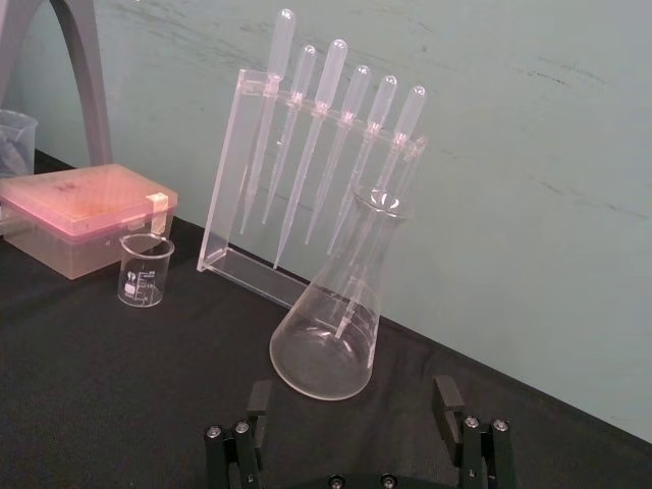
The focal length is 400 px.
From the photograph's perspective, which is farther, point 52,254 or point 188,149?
point 188,149

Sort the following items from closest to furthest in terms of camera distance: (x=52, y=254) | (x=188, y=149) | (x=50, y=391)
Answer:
(x=50, y=391) → (x=52, y=254) → (x=188, y=149)

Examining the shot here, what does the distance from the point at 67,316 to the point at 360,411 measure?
0.742 ft

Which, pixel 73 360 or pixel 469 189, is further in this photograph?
pixel 469 189

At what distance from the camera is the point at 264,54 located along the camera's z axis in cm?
63.6

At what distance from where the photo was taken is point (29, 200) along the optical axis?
312 mm

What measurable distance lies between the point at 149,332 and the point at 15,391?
87mm

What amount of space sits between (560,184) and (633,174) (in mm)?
83

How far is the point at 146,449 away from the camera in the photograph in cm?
22.5

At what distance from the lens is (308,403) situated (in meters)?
0.291

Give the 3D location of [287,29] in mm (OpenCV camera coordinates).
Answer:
(-33, -171, 307)

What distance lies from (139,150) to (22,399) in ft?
2.118

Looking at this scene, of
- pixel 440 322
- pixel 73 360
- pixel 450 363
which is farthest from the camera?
pixel 440 322

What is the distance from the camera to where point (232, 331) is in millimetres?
332

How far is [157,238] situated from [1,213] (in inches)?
5.07

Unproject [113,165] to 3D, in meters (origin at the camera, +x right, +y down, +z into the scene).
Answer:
(-0.221, -0.087, 0.406)

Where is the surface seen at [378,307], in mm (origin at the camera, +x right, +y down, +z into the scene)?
(37, 43, 306)

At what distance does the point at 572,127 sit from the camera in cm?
52.3

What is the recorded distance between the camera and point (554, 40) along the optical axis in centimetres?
50.1

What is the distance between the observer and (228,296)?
1.210 feet

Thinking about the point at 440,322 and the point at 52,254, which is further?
the point at 440,322

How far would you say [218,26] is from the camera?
2.119 ft

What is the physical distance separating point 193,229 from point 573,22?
52.3 cm
